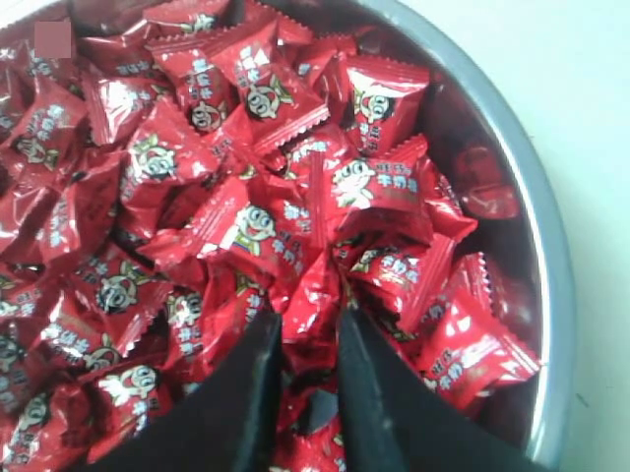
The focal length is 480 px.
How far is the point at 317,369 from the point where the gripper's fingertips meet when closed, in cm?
0.9

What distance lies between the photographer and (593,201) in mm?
168

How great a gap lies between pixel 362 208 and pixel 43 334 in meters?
0.105

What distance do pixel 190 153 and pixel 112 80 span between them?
0.173 ft

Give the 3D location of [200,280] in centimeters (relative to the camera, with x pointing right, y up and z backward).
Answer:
(-3.5, -2.1, -15.1)

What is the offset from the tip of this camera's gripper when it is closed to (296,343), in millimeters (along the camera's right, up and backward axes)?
(-4, -1, -4)

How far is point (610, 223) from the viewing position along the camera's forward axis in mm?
165

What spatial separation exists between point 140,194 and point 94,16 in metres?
0.076

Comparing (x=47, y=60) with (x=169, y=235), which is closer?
(x=169, y=235)

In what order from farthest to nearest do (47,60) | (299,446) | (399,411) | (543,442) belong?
(47,60)
(299,446)
(543,442)
(399,411)

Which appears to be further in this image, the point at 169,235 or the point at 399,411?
the point at 169,235

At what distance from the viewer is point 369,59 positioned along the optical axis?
0.164 m

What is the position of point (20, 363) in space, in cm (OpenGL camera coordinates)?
(-8.2, -4.2, -13.7)

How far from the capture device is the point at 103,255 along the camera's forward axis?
0.515 ft

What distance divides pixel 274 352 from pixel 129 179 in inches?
3.11

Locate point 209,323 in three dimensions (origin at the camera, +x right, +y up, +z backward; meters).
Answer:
(-0.031, -0.032, -0.144)

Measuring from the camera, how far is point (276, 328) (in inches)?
4.45

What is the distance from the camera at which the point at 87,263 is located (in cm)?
15.3

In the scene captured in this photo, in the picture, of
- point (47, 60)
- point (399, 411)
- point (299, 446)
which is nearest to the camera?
point (399, 411)

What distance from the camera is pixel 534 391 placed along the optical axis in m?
0.119

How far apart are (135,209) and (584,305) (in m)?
0.147

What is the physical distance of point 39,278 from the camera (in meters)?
0.165

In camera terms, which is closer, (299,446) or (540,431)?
(540,431)

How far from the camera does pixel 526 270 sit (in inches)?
5.17

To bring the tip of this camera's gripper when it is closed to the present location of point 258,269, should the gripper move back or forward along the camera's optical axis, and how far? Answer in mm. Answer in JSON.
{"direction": "forward", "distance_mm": 20}

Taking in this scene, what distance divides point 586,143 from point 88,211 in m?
0.169

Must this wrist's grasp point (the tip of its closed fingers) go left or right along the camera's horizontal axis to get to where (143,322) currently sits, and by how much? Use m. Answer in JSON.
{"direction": "left", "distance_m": 0.054}
